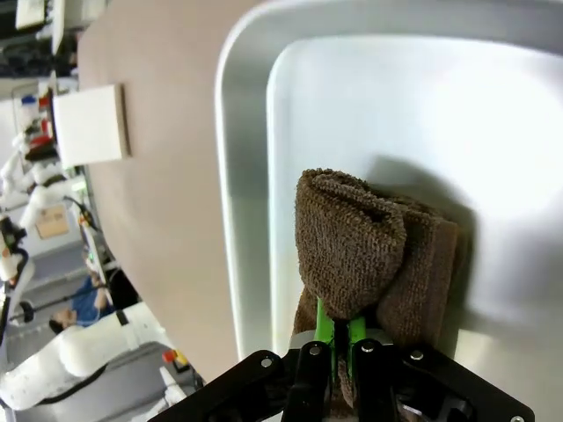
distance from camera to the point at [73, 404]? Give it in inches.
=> ~103.2 inches.
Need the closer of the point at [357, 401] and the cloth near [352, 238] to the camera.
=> The point at [357, 401].
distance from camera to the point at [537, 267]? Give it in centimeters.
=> ~8.6 centimeters.
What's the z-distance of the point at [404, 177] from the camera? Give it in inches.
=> ~4.8 inches.
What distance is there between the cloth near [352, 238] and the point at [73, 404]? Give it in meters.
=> ~3.955 meters.
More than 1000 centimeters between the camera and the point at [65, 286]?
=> No.
